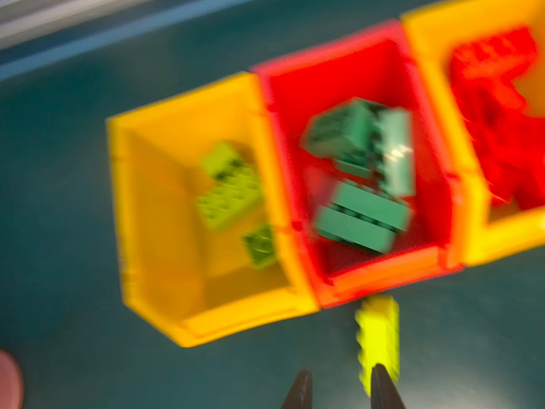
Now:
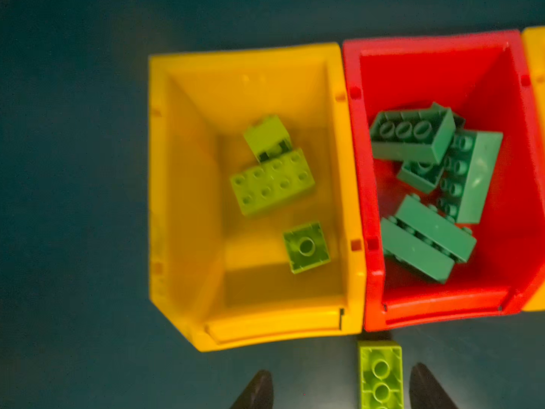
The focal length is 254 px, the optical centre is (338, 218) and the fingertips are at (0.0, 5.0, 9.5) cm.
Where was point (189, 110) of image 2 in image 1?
[152, 153]
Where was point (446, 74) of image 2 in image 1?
[353, 73]
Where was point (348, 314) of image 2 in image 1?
[299, 294]
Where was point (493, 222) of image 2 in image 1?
[424, 191]
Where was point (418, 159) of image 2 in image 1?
[346, 149]
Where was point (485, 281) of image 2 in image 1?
[421, 244]
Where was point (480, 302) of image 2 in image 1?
[418, 263]
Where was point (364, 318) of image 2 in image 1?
[315, 295]
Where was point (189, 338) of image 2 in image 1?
[171, 336]
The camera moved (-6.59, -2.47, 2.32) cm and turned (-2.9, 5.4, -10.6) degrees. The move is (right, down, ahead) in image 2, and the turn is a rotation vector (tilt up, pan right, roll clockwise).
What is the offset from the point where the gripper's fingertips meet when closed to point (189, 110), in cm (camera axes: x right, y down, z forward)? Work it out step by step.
Same point in image 1: (152, 153)
Lens distortion: small
Corrected for the turn = (152, 153) rotated by (2.9, -5.4, 10.6) degrees = (127, 95)
Shift in x = 127 - 189 = -62 px
Pixels from centre = 127 - 338 = -211 px
Depth = (focal length * move right - pixels from centre * move ahead) / shift = (254 * (-6.59) - (-211) * 2.32) / (-62) = (-1673.86 - (-489.52)) / (-62) = -1184.34 / (-62) = 19.1 cm
Right of the camera: about -11.3 cm
Down from the camera: about -7.6 cm
From the fingertips = (right, down, depth) - fingertips = (-11.3, -7.6, 19.1) - (0.0, 5.0, 9.5) = (-11.3, -12.6, 9.6) cm
Between the fingers? no
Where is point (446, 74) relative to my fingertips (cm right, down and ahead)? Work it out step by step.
Same point in image 1: (353, 73)
Lens distortion: small
Corrected for the turn = (353, 73) rotated by (2.9, -5.4, 10.6) degrees = (358, 60)
Shift in x = 358 - 446 = -88 px
Pixels from centre = 358 - 338 = 20 px
Depth = (focal length * move right - pixels from centre * move ahead) / shift = (254 * (-6.59) - 20 * 2.32) / (-88) = (-1673.86 - 46.4) / (-88) = -1720.26 / (-88) = 19.5 cm
Right of the camera: about 8.2 cm
Down from the camera: about -10.4 cm
From the fingertips = (right, down, depth) - fingertips = (8.2, -10.4, 19.5) - (0.0, 5.0, 9.5) = (8.2, -15.4, 10.0) cm
Between the fingers? no
